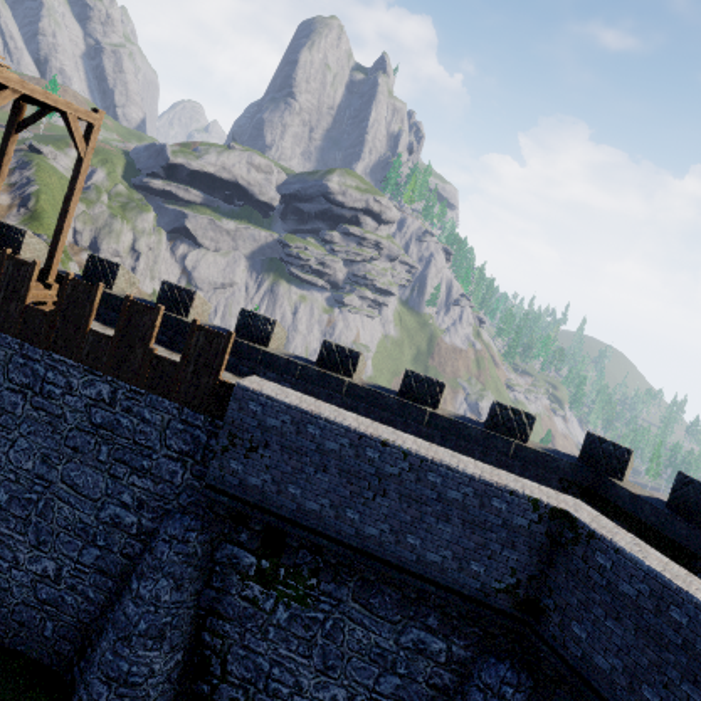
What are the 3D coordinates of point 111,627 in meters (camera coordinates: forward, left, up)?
(14.44, 5.56, -6.52)

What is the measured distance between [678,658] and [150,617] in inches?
447

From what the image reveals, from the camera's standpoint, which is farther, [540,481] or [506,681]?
[540,481]

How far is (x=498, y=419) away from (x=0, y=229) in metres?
18.6

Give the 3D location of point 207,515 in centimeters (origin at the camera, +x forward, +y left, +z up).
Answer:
(1467, 348, -406)

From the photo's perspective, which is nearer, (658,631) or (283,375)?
(658,631)

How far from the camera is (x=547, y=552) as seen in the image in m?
11.8

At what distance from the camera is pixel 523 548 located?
469 inches

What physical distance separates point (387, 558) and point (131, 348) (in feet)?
27.4

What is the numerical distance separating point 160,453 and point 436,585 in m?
7.66

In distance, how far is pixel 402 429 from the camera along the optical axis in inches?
658

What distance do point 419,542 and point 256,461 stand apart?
428 cm

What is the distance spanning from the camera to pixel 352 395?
17042 millimetres

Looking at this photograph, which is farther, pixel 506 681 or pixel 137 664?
pixel 137 664

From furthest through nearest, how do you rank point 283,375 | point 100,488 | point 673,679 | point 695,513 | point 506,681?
point 283,375, point 100,488, point 695,513, point 506,681, point 673,679

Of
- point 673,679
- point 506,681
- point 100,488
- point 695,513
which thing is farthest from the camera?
point 100,488

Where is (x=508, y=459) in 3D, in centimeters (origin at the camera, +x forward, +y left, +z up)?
(1596, -478, -318)

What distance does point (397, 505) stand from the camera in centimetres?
1267

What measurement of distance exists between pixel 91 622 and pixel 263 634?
4.77m

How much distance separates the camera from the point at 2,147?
18854mm

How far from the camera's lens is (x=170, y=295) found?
18.8 meters

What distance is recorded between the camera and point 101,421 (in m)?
15.3

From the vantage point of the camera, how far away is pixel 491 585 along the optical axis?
1220cm
